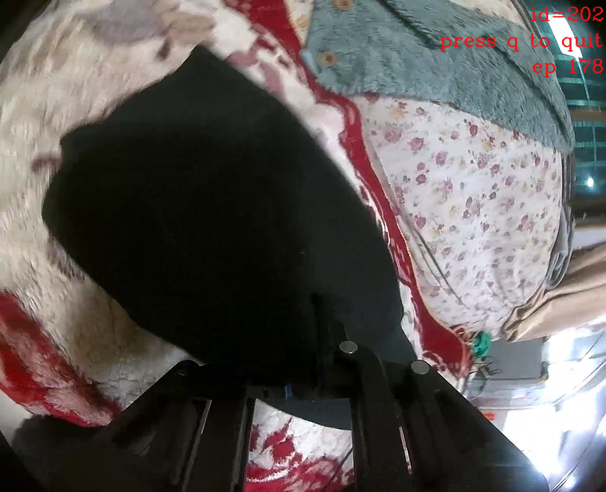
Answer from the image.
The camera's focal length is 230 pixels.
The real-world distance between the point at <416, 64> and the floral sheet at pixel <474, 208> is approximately 13.5 in.
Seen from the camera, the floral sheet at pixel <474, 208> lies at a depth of 16.7 in.
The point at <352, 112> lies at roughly 10.9 in from the camera.
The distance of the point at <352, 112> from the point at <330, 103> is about 2.3 in.
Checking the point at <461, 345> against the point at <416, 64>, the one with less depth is the point at <416, 64>.
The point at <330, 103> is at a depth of 9.3 in.
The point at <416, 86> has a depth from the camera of 10.6 in.
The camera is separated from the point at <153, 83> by 3.5 in.
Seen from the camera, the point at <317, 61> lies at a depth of 10.7 in.
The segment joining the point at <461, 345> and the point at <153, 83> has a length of 34.8 in.
